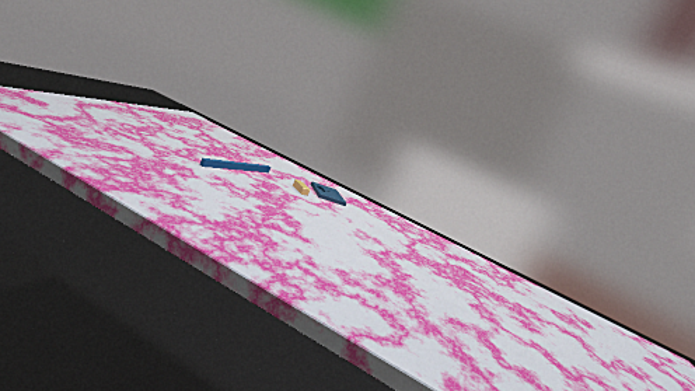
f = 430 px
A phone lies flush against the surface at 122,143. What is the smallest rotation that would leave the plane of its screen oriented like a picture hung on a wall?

approx. 90°

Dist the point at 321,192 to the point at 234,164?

approx. 25 centimeters

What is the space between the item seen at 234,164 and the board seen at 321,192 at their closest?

approx. 13 centimeters

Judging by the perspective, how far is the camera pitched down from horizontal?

approx. 13°

